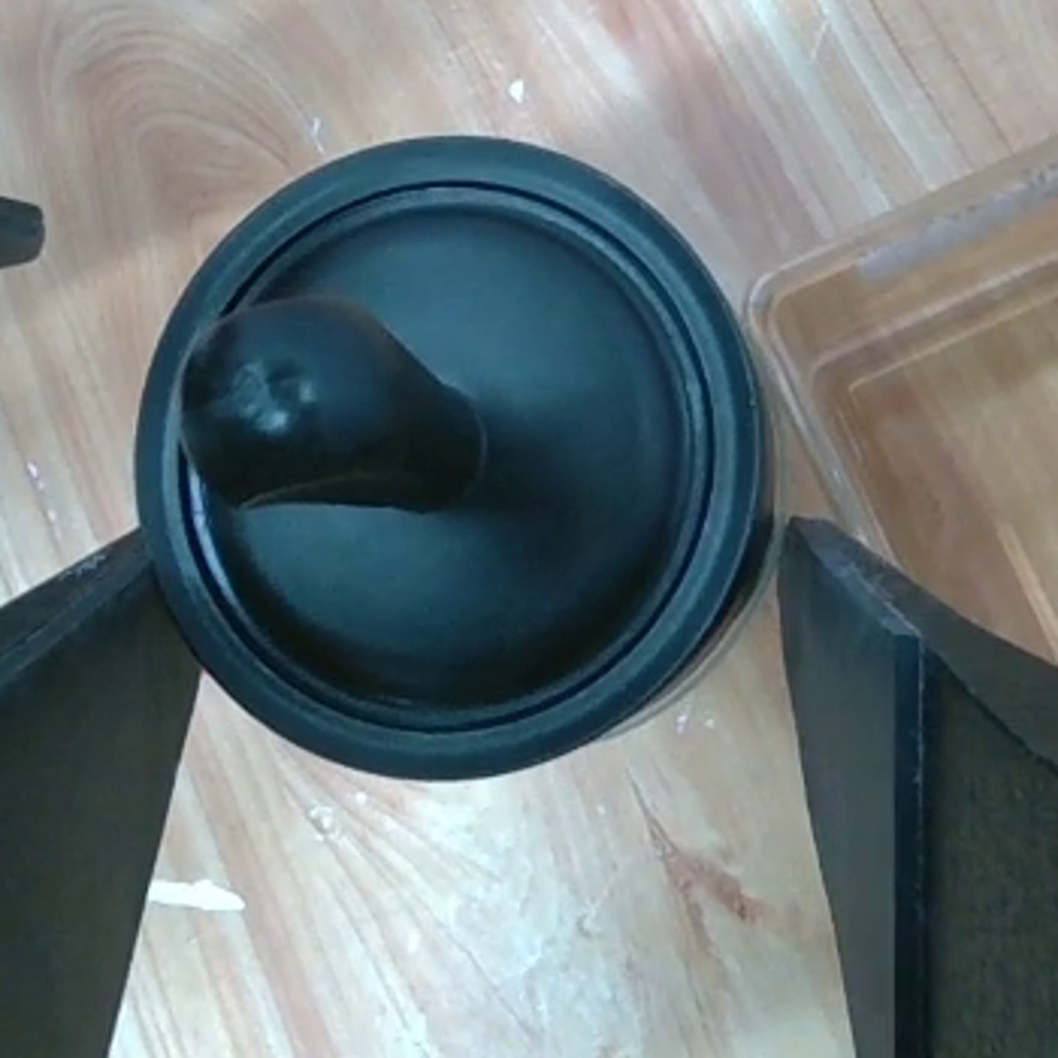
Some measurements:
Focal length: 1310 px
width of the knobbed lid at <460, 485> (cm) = 6.0
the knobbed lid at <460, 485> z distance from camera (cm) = 11.8
